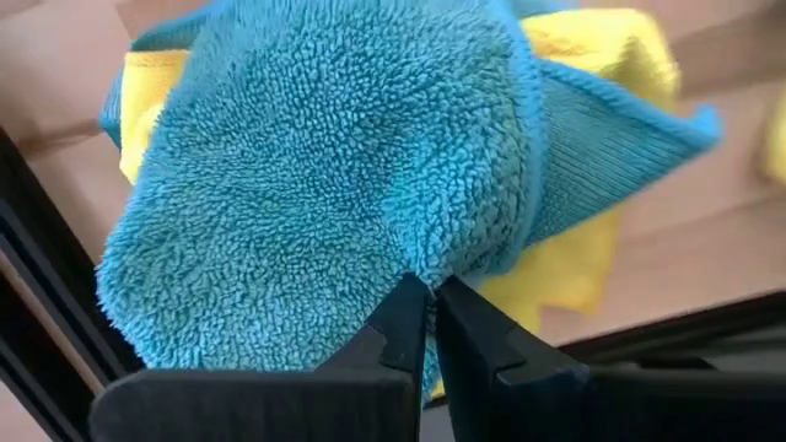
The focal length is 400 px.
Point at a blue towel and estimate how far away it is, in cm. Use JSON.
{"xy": [332, 184], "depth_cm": 11.0}
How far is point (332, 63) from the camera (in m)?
0.105
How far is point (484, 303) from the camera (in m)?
0.083
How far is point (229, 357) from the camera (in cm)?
10.8
